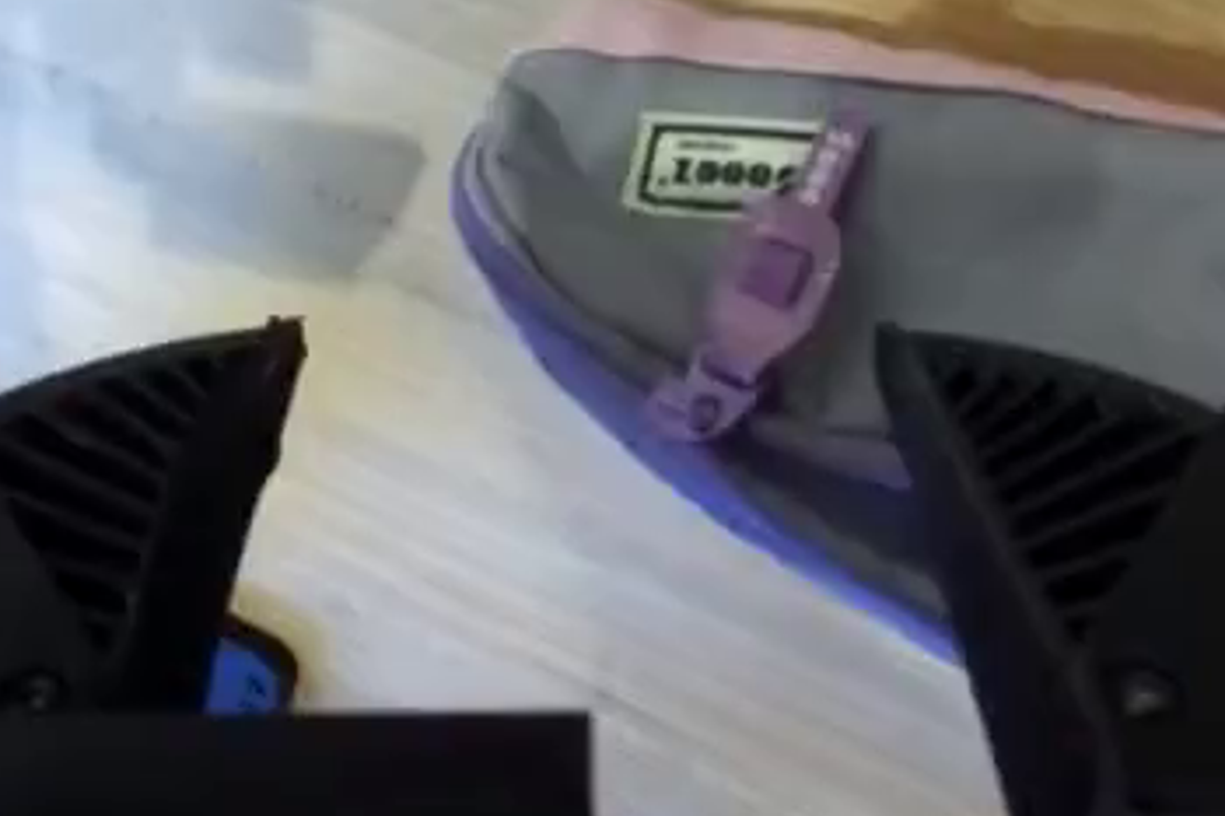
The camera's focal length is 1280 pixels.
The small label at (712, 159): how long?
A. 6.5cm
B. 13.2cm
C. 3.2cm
C.
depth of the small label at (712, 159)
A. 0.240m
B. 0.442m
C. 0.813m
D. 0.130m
A.
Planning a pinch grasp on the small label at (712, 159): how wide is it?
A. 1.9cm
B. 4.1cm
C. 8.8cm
A.
